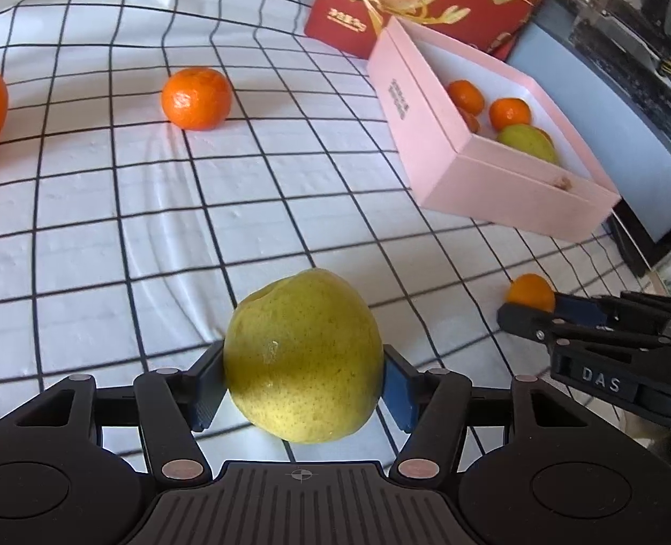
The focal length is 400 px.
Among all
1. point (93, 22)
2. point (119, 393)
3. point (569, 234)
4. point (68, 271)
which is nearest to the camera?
point (119, 393)

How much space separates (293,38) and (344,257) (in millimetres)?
283

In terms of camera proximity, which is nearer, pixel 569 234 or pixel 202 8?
pixel 202 8

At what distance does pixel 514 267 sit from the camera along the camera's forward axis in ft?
0.920

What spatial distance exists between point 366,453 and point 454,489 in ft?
0.381

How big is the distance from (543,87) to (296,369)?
19.58 inches

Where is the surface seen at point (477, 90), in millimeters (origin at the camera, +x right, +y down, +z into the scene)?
(151, -186, 368)

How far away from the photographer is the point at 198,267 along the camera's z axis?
0.189 metres

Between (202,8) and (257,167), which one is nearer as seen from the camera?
(257,167)

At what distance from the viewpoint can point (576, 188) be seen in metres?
0.277

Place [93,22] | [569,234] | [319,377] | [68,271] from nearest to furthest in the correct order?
1. [319,377]
2. [68,271]
3. [93,22]
4. [569,234]

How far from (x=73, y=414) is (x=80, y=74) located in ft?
0.939

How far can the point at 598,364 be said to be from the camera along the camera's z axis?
14.9 centimetres

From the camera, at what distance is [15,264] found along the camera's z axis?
5.86 inches

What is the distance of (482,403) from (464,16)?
41.4 centimetres

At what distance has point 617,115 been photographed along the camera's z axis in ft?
1.151

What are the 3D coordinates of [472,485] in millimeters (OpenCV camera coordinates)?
(23, 35, 57)

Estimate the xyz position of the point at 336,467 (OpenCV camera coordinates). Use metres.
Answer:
(0.001, 0.033, 0.063)

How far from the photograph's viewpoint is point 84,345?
146mm

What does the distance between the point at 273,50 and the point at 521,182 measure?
0.838 ft

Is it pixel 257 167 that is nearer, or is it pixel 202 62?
pixel 257 167

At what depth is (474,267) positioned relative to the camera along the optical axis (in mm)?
262

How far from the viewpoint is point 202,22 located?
296 millimetres
